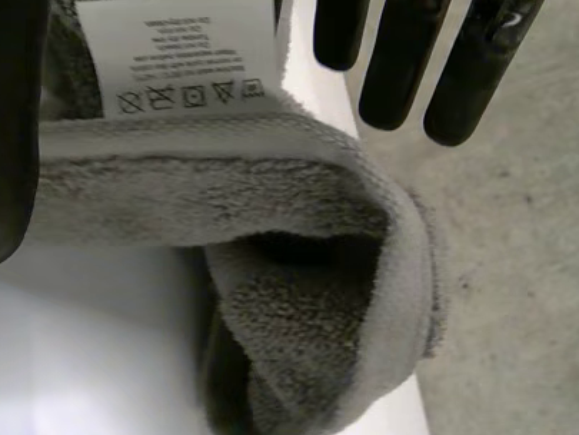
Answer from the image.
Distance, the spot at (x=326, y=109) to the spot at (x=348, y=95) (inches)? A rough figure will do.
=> It comes to 5 in.
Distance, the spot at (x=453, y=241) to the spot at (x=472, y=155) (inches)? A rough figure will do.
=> It comes to 4 in.
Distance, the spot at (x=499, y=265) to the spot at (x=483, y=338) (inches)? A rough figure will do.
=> It comes to 3 in.
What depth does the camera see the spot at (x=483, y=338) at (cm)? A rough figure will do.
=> Roughly 62 cm from the viewpoint.
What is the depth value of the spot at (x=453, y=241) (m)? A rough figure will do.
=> Roughly 0.66 m.
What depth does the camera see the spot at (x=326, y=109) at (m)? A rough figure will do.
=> The spot at (x=326, y=109) sits about 0.64 m away.
